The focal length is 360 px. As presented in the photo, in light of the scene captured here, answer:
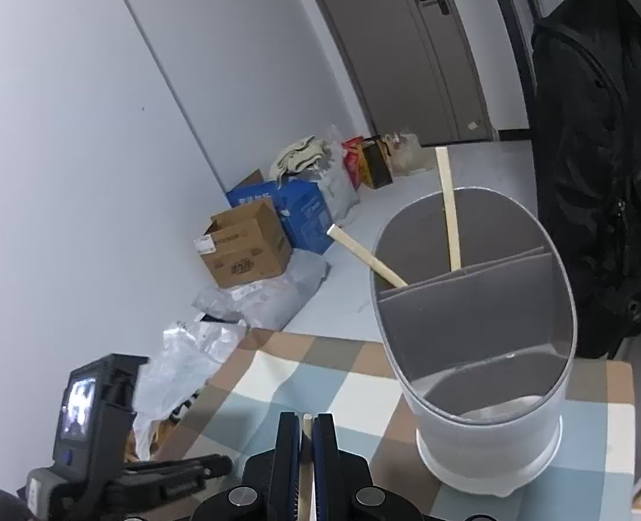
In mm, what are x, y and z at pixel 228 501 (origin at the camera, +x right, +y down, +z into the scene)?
(-20, 52, 64)

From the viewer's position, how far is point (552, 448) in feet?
0.610

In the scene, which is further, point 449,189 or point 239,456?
point 239,456

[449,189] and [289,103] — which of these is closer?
[449,189]

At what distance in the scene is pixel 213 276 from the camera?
1.251 meters

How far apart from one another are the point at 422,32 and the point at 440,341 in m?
2.359

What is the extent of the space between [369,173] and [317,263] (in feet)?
2.670

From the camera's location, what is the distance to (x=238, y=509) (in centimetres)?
6.2

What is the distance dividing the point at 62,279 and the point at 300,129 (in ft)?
4.748

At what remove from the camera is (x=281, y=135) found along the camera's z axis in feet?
5.798

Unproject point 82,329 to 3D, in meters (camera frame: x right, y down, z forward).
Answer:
(-0.708, 0.175, 0.893)

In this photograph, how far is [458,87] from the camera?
2.036 m

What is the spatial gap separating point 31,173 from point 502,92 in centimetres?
238.3

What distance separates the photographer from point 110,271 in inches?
39.00

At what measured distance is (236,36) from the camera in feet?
4.969

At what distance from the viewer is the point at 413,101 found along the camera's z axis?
2247 mm

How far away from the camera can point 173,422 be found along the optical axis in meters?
0.858

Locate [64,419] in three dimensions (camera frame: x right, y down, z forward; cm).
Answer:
(-19.2, 10.9, 20.0)

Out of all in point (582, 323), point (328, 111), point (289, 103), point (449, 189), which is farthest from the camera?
point (328, 111)

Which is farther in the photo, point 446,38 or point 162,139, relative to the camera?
point 446,38

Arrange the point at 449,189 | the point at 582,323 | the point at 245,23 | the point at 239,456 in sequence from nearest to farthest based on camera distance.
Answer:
the point at 449,189 < the point at 239,456 < the point at 582,323 < the point at 245,23

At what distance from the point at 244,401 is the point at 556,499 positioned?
31.7cm

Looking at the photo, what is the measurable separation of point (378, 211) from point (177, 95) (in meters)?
1.021
